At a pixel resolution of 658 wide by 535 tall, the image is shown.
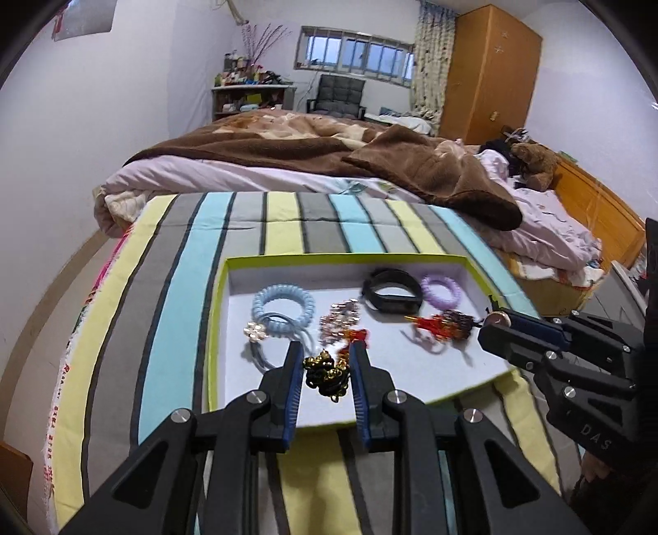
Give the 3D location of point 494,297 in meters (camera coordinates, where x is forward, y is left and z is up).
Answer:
(0.238, -0.189, -0.016)

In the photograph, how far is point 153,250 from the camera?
0.853ft

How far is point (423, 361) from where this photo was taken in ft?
0.673

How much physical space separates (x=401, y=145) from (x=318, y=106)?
6.180 feet

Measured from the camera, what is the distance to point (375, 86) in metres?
1.951

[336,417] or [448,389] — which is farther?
[448,389]

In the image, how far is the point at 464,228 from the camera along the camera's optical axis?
40.5 centimetres

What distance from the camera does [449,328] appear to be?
224 mm

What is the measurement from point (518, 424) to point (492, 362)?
2.94 inches

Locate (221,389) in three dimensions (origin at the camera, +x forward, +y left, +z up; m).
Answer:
(0.154, 0.072, -0.073)

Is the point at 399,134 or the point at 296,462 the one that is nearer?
the point at 296,462

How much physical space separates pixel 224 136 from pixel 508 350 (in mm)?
830

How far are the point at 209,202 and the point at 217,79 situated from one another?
7.719ft

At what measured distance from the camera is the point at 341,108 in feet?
6.582

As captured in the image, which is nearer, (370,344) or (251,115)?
(370,344)

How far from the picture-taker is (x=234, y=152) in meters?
0.598

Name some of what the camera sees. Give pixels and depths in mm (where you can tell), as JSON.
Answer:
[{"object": "striped cloth", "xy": [288, 231], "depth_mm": 317}, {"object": "orange wardrobe", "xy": [490, 74]}, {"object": "cluttered shelf", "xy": [251, 93], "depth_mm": 1874}, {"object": "lilac spiral hair tie", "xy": [440, 290]}, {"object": "brown blanket", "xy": [411, 161], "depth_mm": 648}, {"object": "pale blue spiral hair tie", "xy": [280, 307]}]

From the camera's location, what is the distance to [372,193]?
555mm
